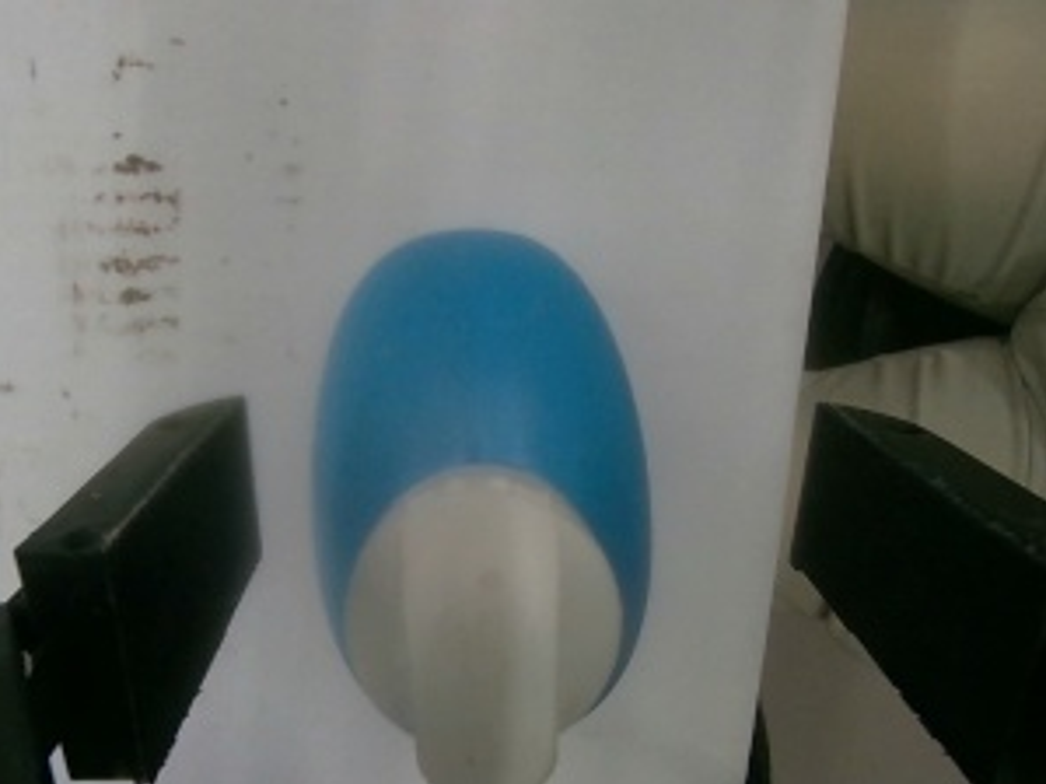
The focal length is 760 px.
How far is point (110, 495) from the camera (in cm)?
7.7
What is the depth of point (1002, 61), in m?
0.354
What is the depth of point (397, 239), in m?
0.263
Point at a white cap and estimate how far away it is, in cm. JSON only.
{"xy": [484, 603], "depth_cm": 8.1}
